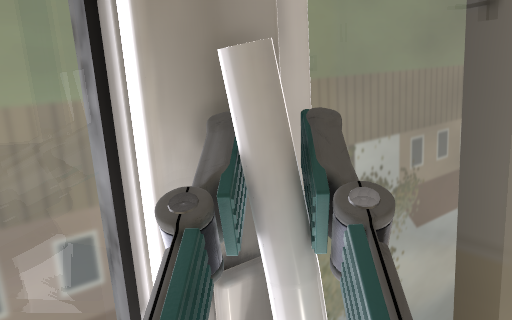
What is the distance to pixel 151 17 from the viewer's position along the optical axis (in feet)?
0.44

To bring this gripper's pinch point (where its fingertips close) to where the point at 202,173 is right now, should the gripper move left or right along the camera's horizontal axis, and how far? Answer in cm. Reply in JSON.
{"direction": "left", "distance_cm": 2.1}

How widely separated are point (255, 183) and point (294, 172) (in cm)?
1.1

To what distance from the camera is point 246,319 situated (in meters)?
0.16

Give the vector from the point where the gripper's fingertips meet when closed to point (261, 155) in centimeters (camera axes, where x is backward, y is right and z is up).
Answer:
(2.5, -0.5, 0.3)

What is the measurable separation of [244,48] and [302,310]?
0.08 meters

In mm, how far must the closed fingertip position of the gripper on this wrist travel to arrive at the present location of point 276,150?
26

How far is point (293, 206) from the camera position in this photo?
0.12 meters

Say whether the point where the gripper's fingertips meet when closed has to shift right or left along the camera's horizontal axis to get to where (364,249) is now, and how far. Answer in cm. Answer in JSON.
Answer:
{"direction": "right", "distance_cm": 1.7}

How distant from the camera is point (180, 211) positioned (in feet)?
0.33

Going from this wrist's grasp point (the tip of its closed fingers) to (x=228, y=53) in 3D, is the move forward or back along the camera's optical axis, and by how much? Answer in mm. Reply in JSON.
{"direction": "back", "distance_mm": 31}

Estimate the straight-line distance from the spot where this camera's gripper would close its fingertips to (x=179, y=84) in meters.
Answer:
0.04

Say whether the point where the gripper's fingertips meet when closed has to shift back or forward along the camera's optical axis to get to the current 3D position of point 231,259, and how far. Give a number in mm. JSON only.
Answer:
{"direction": "forward", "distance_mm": 32}

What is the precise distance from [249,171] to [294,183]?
0.01 meters

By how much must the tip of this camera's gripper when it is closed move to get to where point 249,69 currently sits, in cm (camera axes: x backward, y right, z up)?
(3.1, -0.8, 2.4)

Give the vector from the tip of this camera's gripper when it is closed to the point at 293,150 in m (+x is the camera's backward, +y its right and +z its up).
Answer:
(0.021, 0.004, 0.004)

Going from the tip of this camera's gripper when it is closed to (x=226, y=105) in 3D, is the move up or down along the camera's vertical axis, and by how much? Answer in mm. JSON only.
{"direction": "up", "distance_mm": 22}

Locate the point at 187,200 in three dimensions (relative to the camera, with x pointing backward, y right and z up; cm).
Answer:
(-10.4, -1.7, -1.0)

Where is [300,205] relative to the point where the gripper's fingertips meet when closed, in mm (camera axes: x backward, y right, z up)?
(19, 7, -12)

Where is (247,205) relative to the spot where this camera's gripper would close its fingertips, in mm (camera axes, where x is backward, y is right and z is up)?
(-33, -10, -17)
